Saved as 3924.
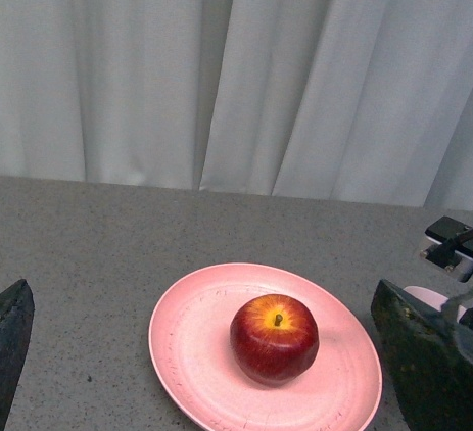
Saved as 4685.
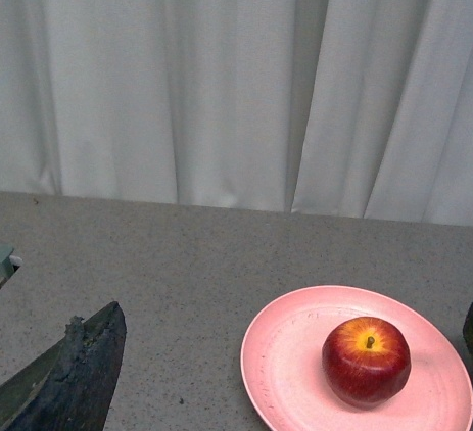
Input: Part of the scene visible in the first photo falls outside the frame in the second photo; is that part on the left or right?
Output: right
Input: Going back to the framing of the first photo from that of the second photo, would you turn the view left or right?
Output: right
